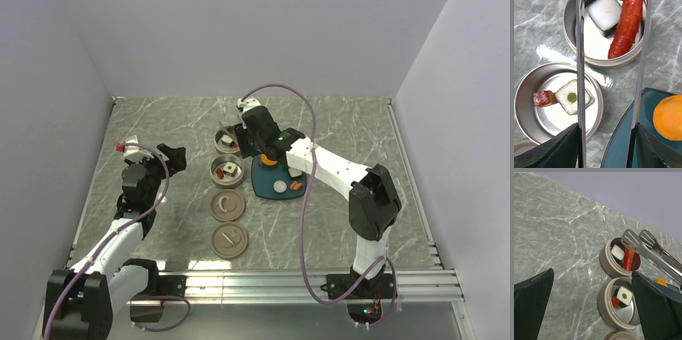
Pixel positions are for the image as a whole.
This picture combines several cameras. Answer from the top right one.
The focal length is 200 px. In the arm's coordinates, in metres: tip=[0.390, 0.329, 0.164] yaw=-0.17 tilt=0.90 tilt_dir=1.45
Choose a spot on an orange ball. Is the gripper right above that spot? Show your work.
Orange ball: pixel (678, 117)
Spot straight below the gripper: (616, 118)
Gap right in the picture ≈ 0.083 m
Gap up in the picture ≈ 0.004 m
Picture right, in the arm's axes = (cos(yaw), sin(yaw)) = (cos(-0.17), sin(-0.17)) = (0.986, -0.169)
Picture up, in the arm's axes = (-sin(yaw), cos(yaw)) = (0.169, 0.986)
Move = gap right · picture right + gap up · picture up = 0.083 · (0.986, -0.169) + 0.004 · (0.169, 0.986) = (0.083, -0.010) m
New position = tip + move = (0.390, 0.329) + (0.083, -0.010) = (0.473, 0.319) m
Length of the move = √(0.083² + (-0.010)²) = 0.084 m
Lined up (within 0.02 m)? 0.084 ≥ 0.02, so no
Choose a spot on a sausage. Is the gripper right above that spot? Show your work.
Sausage: pixel (626, 23)
Spot straight below the gripper: (616, 118)
Gap right in the picture ≈ 0.014 m
Gap up in the picture ≈ 0.124 m
Picture right, in the arm's axes = (cos(yaw), sin(yaw)) = (cos(-0.17), sin(-0.17)) = (0.986, -0.169)
Picture up, in the arm's axes = (-sin(yaw), cos(yaw)) = (0.169, 0.986)
Move = gap right · picture right + gap up · picture up = 0.014 · (0.986, -0.169) + 0.124 · (0.169, 0.986) = (0.035, 0.120) m
New position = tip + move = (0.390, 0.329) + (0.035, 0.120) = (0.425, 0.449) m
Length of the move = √(0.035² + 0.120²) = 0.125 m
Lined up (within 0.02 m)? 0.125 ≥ 0.02, so no
